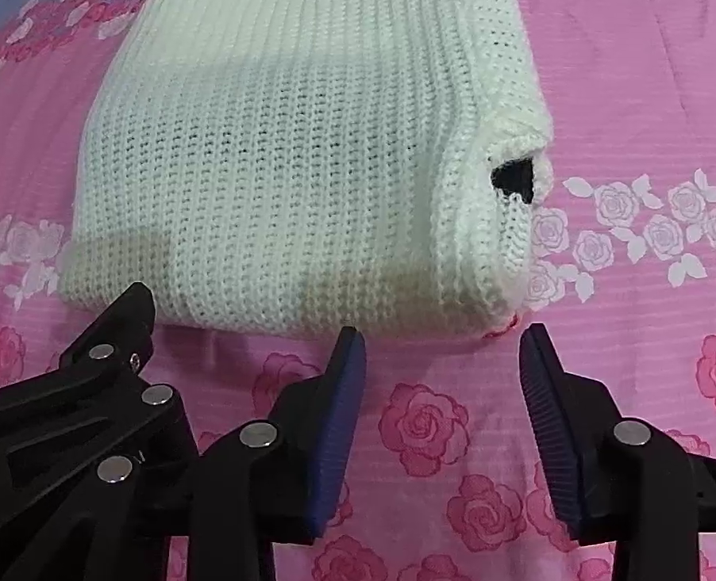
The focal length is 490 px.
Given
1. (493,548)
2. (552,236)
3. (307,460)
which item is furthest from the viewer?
(552,236)

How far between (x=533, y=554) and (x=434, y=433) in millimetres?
69

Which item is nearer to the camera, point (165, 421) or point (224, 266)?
point (165, 421)

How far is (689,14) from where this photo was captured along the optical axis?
25.3cm

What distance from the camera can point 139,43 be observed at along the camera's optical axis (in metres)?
0.24

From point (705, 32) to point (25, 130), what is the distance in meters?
0.54

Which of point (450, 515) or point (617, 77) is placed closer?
point (450, 515)

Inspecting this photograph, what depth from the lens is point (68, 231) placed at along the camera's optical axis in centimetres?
28.4

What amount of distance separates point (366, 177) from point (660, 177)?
0.523 ft

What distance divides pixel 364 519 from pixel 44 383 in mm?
145

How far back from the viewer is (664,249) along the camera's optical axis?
0.679 feet

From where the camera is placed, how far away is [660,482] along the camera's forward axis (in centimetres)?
6.3

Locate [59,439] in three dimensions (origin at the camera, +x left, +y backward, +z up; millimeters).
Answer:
(64, -88, -33)

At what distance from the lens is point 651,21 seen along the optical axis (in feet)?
0.84

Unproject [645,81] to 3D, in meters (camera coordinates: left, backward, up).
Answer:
(-0.172, -0.242, 0.124)

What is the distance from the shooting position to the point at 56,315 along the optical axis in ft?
0.86

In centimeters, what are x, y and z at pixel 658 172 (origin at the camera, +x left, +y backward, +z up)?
(-15.8, -22.1, 6.0)

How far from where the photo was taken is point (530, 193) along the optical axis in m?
0.19

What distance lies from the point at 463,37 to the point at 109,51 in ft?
1.06

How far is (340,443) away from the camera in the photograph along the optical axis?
9.8 centimetres

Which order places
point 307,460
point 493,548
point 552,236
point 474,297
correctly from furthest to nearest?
point 552,236, point 493,548, point 474,297, point 307,460

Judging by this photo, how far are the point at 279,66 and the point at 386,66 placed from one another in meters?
0.05

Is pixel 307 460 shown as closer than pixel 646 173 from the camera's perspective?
Yes
